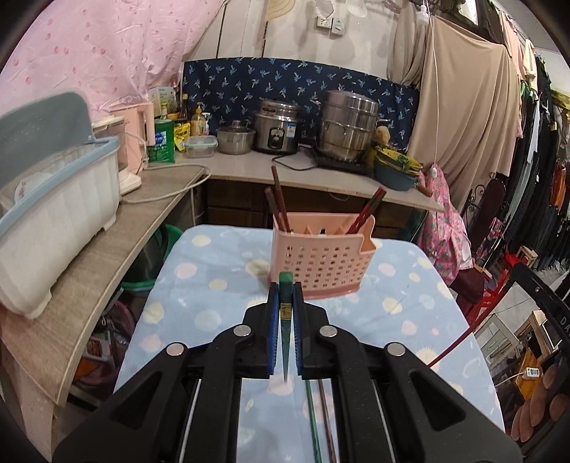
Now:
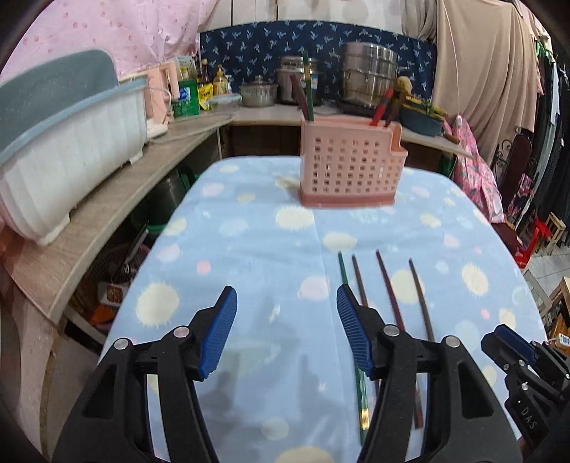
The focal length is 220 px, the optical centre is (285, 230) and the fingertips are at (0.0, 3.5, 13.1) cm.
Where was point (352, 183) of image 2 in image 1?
[319, 280]
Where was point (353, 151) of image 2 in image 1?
[323, 256]
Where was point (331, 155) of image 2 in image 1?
[301, 260]
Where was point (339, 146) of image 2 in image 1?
[309, 253]
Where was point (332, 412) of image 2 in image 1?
out of view
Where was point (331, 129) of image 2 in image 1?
[303, 239]
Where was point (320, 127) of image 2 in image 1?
[292, 237]
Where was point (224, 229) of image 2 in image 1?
[199, 320]
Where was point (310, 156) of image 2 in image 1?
[281, 260]
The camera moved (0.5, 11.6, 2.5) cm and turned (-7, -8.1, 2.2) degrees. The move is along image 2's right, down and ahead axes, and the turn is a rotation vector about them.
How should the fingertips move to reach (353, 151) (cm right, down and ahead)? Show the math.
Same point in image 1: (323, 256)
Lens distortion: too large to triangulate
Estimated depth ≈ 31.0 cm
Right of the camera ≈ 10.4 cm
Down from the camera ≈ -12.2 cm
From the fingertips = (right, down, depth) - fingertips = (10.4, -12.2, 31.0) - (0.0, 3.5, 13.1) = (10.4, -15.7, 17.9) cm
If I closed now, would that point be between the fingertips? no
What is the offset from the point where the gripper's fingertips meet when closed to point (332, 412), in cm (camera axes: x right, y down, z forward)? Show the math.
Same point in image 1: out of view, so can't triangulate
Estimated depth ≈ 14.4 cm
Right of the camera ≈ 4.3 cm
Down from the camera ≈ 16.5 cm
From the fingertips = (right, down, depth) - fingertips = (4.3, 16.5, 14.4) - (0.0, 3.5, 13.1) = (4.3, 13.0, 1.3) cm
If I closed now, would that point be between the fingertips? no
